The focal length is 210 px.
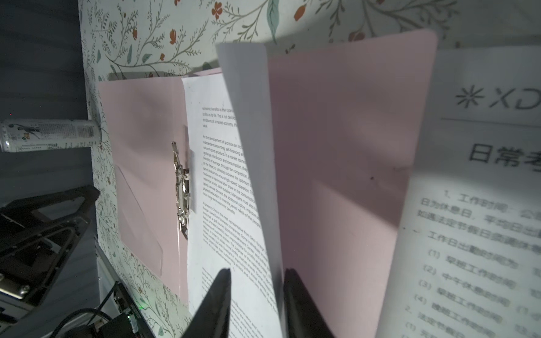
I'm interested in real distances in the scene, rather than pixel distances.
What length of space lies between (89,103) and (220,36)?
464mm

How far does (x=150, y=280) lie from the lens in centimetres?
38.8

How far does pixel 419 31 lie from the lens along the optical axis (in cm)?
11.1

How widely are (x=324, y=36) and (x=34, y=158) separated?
690 mm

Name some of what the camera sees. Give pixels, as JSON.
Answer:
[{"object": "top sheet", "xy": [251, 143]}]

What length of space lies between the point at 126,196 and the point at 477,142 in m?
0.492

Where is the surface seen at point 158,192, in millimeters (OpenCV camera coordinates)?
(-176, 35, 314)

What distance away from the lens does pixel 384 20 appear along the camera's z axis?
12.0cm

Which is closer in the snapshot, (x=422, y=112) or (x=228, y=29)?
(x=422, y=112)

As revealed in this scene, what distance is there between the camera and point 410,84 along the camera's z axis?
11.5 centimetres

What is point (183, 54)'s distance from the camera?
23.0 centimetres

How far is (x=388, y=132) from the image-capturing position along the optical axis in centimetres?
12.3

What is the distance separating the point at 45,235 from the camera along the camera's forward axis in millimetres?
167

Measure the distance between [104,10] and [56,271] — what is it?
1.309 ft

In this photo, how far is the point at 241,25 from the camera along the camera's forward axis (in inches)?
6.97

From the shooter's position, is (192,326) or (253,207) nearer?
(192,326)

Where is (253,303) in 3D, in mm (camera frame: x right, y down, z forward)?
(-18, 129, 213)

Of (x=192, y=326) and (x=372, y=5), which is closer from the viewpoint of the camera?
(x=192, y=326)
